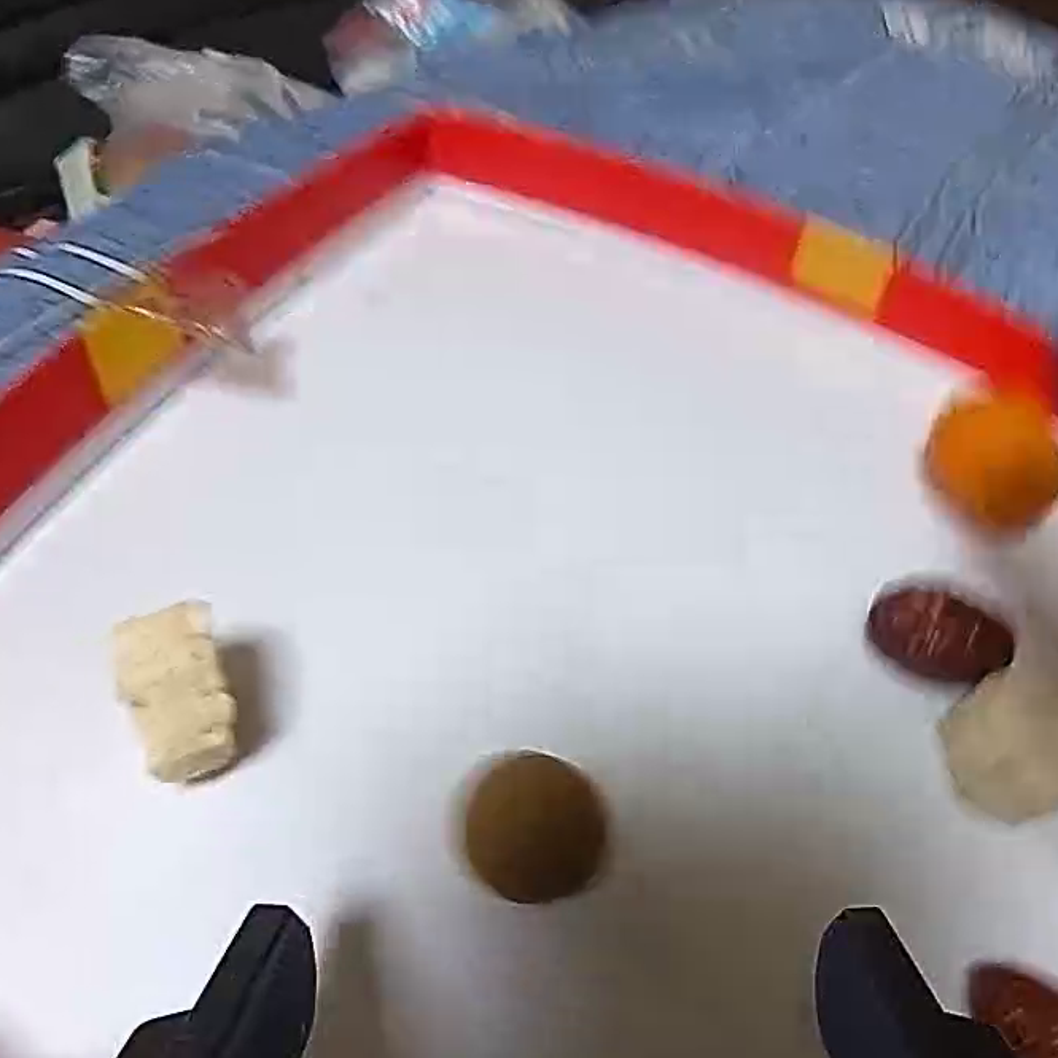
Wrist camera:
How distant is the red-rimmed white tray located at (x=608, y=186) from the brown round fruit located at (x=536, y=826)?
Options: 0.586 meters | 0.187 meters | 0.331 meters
0.187 meters
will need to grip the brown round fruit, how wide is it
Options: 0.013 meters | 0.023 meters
0.023 meters
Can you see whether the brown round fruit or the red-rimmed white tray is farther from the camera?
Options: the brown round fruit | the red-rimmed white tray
the red-rimmed white tray
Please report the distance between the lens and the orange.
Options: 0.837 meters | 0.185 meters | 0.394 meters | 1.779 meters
0.185 meters
